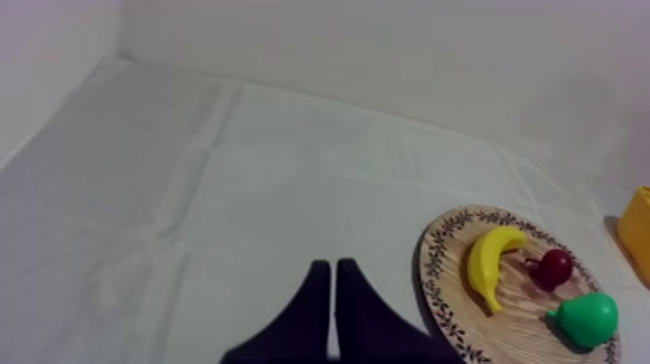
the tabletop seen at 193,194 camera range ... 0.40 m
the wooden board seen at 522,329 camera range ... 0.35 m
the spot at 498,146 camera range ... 0.73 m
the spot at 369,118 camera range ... 0.66 m
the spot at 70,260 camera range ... 0.28 m
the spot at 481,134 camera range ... 0.73 m
